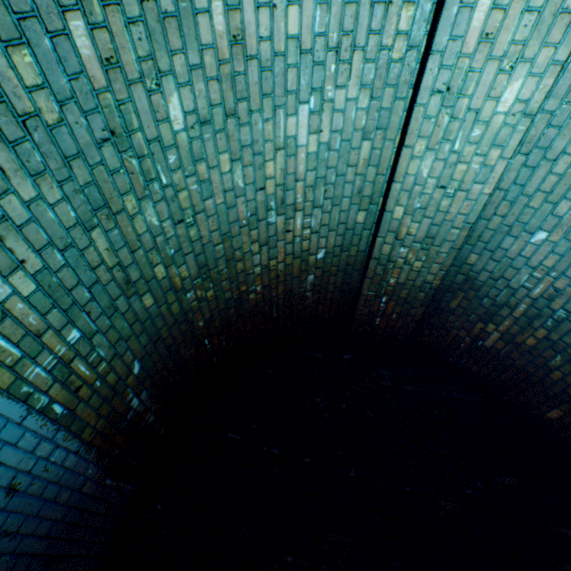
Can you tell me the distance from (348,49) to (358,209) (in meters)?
1.34

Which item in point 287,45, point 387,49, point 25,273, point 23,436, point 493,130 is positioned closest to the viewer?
point 25,273

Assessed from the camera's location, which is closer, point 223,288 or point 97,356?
point 97,356

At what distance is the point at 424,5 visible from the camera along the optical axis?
2.01 meters

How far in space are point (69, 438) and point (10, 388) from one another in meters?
0.68

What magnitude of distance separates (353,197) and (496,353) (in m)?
2.62

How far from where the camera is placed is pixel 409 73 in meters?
2.28

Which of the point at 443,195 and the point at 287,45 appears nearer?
the point at 287,45

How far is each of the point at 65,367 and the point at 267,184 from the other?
195 centimetres

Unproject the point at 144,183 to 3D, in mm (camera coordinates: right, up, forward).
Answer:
(-891, 646, 2038)

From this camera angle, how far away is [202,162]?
2257 mm

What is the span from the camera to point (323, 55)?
215 centimetres

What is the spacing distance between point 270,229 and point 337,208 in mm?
698

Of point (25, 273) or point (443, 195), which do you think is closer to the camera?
point (25, 273)

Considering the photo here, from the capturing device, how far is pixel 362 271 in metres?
3.83

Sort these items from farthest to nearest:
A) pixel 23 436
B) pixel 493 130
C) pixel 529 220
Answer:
pixel 529 220
pixel 493 130
pixel 23 436

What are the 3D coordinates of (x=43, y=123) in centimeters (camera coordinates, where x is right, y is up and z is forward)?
(-110, 74, 147)

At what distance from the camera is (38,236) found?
5.29ft

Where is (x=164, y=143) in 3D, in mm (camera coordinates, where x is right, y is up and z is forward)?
(-751, 882, 2002)

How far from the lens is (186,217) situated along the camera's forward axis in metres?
2.43

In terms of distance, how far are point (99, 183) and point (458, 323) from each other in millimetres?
3981

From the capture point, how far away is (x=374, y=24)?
207cm

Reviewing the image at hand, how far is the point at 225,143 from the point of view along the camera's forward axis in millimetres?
2274
